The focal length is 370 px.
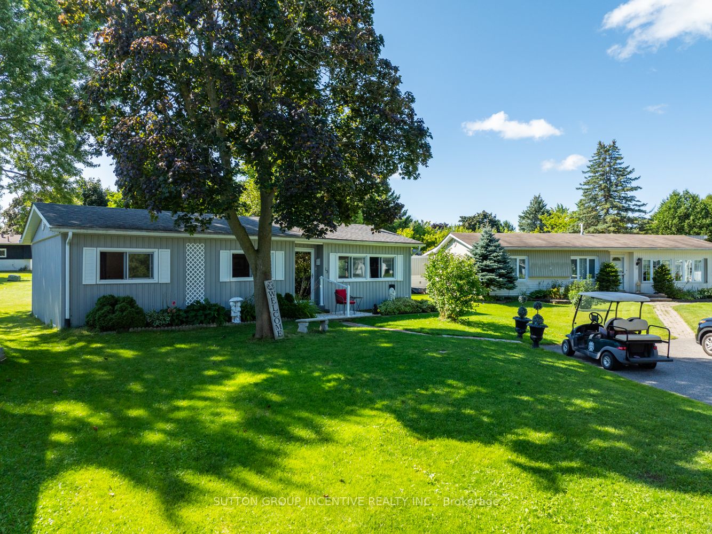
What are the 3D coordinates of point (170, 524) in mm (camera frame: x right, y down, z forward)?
(-1527, 2117, 3053)

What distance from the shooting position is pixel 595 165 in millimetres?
47099

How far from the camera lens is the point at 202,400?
570cm

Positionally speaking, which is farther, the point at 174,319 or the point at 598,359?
the point at 174,319

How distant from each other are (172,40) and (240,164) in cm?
532

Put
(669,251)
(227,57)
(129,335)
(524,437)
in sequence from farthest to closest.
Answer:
(669,251) → (129,335) → (227,57) → (524,437)

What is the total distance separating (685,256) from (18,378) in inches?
1295

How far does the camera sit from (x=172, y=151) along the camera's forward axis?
23.7 ft

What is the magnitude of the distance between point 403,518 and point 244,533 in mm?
1315

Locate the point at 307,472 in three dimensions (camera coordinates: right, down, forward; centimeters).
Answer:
(-49, 209, 378)

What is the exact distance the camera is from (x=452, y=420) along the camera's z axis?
4.94 meters

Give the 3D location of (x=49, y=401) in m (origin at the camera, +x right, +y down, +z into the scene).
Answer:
(-4.64, 2.04, 5.64)

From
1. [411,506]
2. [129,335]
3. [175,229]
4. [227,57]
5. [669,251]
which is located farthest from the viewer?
[669,251]

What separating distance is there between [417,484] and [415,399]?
2040 mm

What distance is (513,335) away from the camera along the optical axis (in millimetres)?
11618

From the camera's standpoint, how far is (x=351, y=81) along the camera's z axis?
923 centimetres

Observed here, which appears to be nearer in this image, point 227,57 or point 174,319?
point 227,57

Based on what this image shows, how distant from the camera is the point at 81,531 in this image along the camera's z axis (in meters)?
3.00

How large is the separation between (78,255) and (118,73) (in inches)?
212

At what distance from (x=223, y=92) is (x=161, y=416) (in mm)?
6599

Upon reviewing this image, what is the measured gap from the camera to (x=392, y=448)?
425 centimetres

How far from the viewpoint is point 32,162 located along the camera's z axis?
599 inches

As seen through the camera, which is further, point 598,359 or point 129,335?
point 129,335
